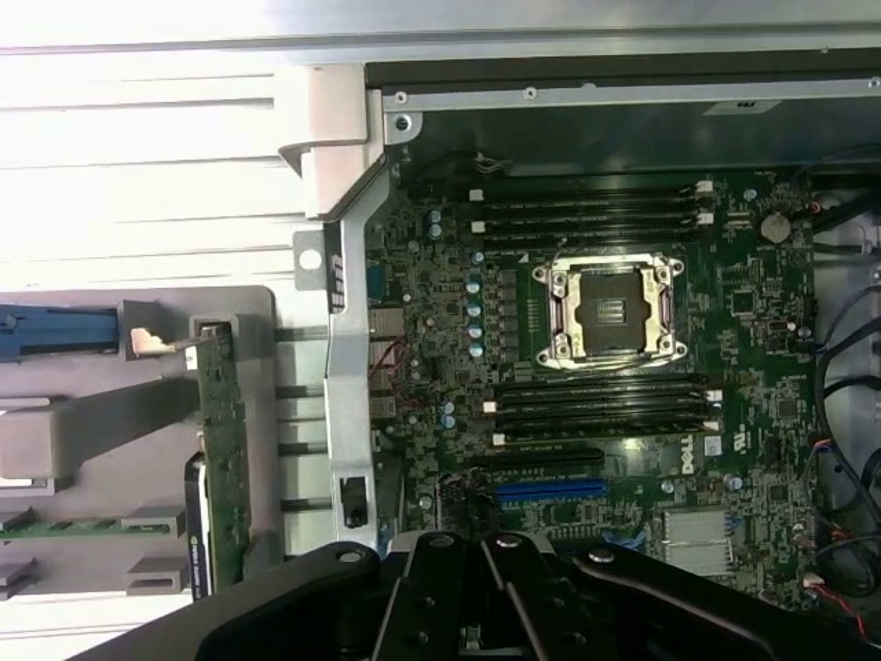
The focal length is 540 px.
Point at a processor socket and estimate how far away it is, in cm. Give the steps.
Position in the image: (610, 302)
Edges: (549, 314), (672, 310)
Size in the image = √((672 − 549)² + (314 − 310)²) = 123 px
True size ≈ 8.2 cm
Distance = focal length × true size ÷ size in the image = 540 × 8.2 ÷ 123 = 36.0 cm
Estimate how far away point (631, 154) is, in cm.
31.3
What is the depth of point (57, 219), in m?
0.370
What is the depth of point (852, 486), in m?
0.375
